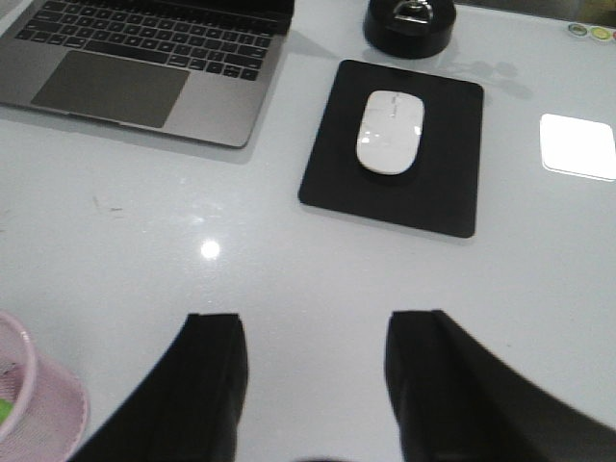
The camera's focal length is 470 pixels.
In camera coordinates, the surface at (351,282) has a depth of 39.3 cm.
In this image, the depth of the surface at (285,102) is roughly 50.4 cm.
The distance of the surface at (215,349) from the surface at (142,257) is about 32.0 cm.
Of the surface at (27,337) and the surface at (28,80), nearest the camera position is the surface at (27,337).
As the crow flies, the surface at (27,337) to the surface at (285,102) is 33.7 cm.
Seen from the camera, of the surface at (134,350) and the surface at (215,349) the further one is the surface at (134,350).
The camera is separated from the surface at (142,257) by 39.6 cm.
